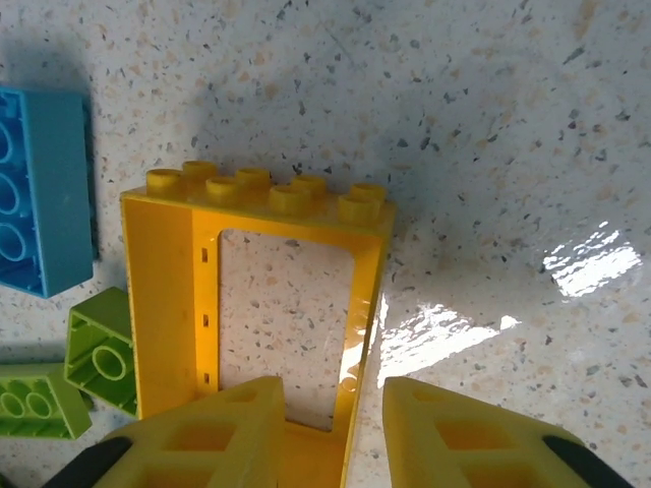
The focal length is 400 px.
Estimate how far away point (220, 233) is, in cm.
13.0
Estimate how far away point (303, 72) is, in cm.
10.7
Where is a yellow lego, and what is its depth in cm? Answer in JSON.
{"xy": [175, 218], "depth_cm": 11.6}
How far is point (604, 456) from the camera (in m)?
0.117
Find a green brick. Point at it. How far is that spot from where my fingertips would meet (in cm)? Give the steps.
Where the fingertips would meet: pixel (332, 395), depth ≈ 9.3 cm
Green brick: pixel (100, 345), depth ≈ 13.9 cm
Forward = object depth - fingertip depth = 13.9 - 9.3 = 4.6 cm
Right of the fingertips ≈ -8.1 cm
Down from the fingertips ≈ 0.0 cm
Total distance = sqrt(forward^2 + right^2 + down^2) = sqrt(4.6^2 + (-8.1)^2 + 0.0^2) = 9.3 cm
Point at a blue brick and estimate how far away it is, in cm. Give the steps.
Location: (46, 243)
Opposite edges: (46, 90), (46, 297)
Span in the image = 297 - 90 = 207 px
Physical span ≈ 6.3 cm
Distance from the camera = focal length * physical span / span in the image = 400 * 6.3 / 207 = 12.2 cm
